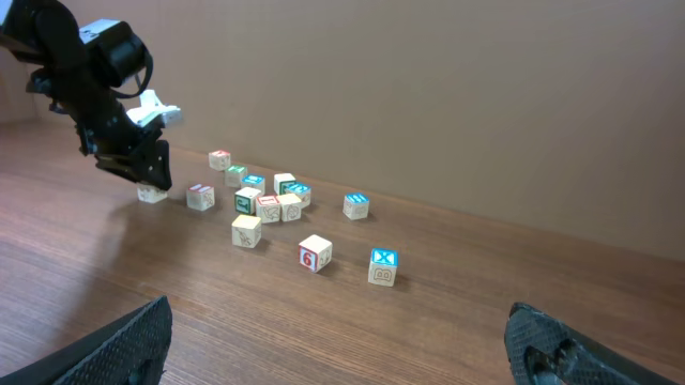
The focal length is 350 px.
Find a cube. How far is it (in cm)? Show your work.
Position in the image: (315, 246)
Edge pixels: (315, 235), (315, 272)
Size in pixels = 272 - 235 = 37 px
True size ≈ 4.4 cm
Distance = focal length * true size / size in pixels = 350 * 4.4 / 37 = 41.6 cm
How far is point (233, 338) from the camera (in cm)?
31.7
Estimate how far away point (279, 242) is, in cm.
46.9
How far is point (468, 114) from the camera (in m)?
0.55
